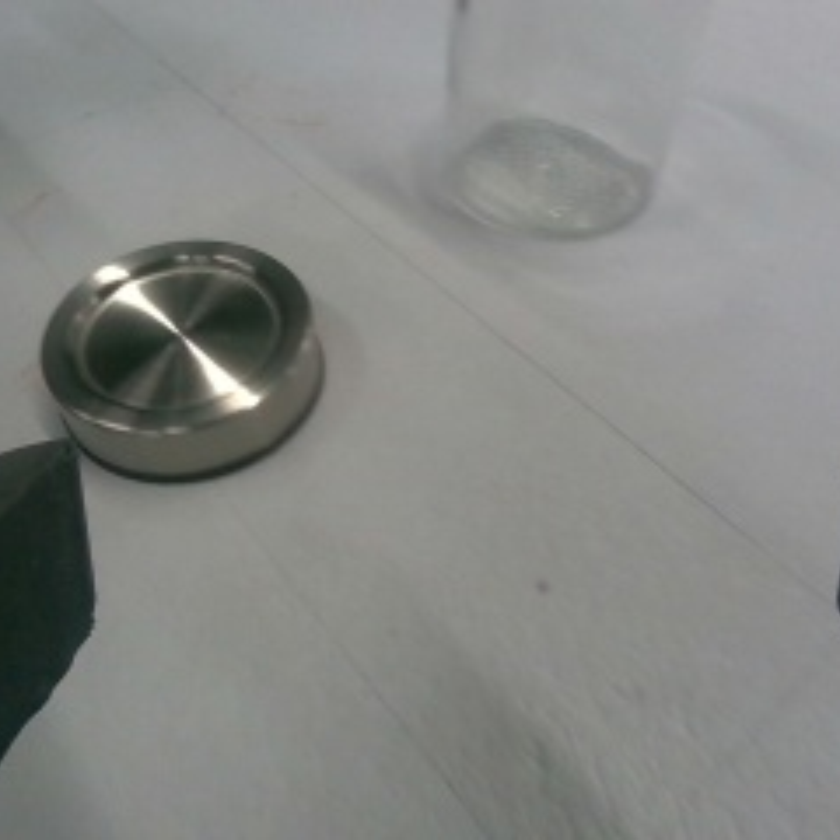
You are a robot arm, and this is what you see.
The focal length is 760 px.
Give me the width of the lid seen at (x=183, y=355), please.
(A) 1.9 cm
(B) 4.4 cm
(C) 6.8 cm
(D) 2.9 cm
C
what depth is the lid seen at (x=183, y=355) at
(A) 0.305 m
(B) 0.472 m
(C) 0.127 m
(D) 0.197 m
D
